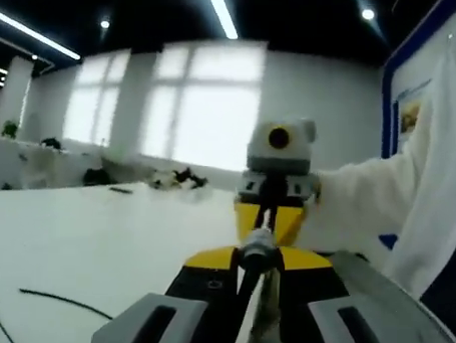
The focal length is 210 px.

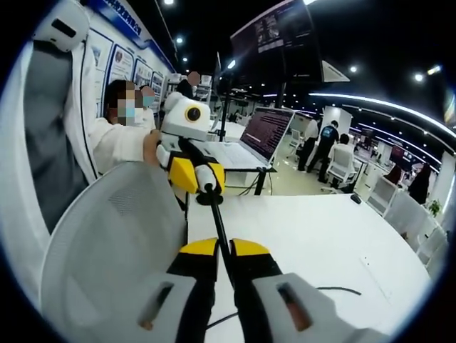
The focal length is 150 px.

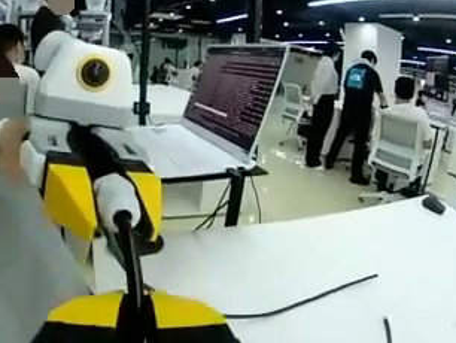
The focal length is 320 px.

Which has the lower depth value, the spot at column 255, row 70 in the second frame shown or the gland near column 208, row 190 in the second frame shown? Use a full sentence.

Looking at the spot at column 255, row 70 in the second frame shown and the gland near column 208, row 190 in the second frame shown, what sits nearer the lens is the gland near column 208, row 190 in the second frame shown.

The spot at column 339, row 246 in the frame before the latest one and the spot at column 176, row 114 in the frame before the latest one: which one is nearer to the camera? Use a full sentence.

Comparing how far the spot at column 339, row 246 in the frame before the latest one and the spot at column 176, row 114 in the frame before the latest one are from the camera, the nearer is the spot at column 176, row 114 in the frame before the latest one.

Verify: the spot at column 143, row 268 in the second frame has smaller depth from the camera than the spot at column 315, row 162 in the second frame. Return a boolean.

true

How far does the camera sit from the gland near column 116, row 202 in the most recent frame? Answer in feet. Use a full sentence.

The picture puts the gland near column 116, row 202 in the most recent frame at a depth of 0.4 feet.

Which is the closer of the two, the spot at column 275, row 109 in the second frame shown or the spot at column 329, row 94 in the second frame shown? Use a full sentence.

Of the spot at column 275, row 109 in the second frame shown and the spot at column 329, row 94 in the second frame shown, the shallower in depth is the spot at column 275, row 109 in the second frame shown.

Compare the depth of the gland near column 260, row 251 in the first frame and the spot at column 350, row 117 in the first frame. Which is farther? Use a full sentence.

Depth comparison of the gland near column 260, row 251 in the first frame and the spot at column 350, row 117 in the first frame: the farther is the spot at column 350, row 117 in the first frame.

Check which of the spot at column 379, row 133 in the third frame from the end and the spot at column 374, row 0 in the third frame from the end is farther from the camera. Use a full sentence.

Of the two, the spot at column 379, row 133 in the third frame from the end and the spot at column 374, row 0 in the third frame from the end, the farther is the spot at column 379, row 133 in the third frame from the end.

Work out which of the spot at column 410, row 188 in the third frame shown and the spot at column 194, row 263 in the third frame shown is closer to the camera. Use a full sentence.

Of the two, the spot at column 410, row 188 in the third frame shown and the spot at column 194, row 263 in the third frame shown, the one nearest the camera is the spot at column 194, row 263 in the third frame shown.

